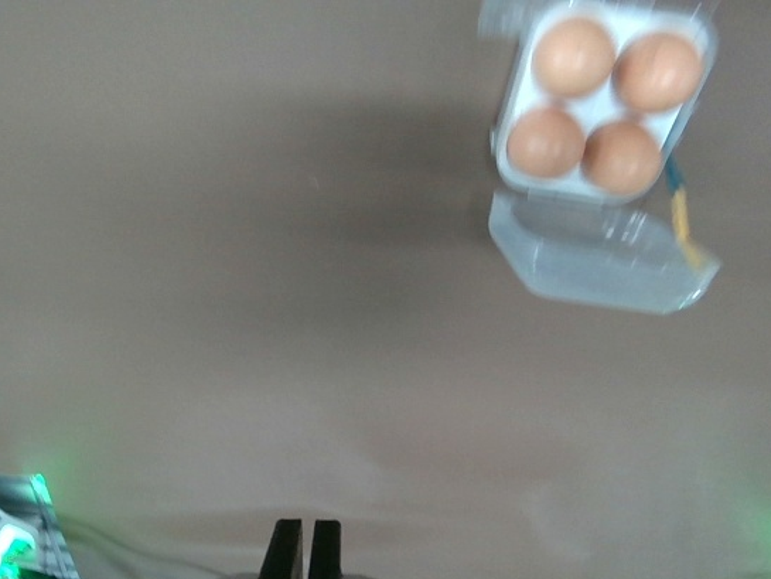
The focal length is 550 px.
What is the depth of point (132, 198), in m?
0.38
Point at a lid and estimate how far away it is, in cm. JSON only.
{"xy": [603, 255], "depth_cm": 27.0}
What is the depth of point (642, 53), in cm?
28.8
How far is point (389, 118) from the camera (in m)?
0.35
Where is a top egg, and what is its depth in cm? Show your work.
Position in the image: (575, 55)
Endpoints: (547, 31), (601, 85)
Size in pixels = √((601 − 547)² + (85 − 31)²) = 76 px
Actual size ≈ 4.2 cm
Distance from the camera = focal length × actual size / size in pixels = 550 × 4.2 / 76 = 30.4 cm
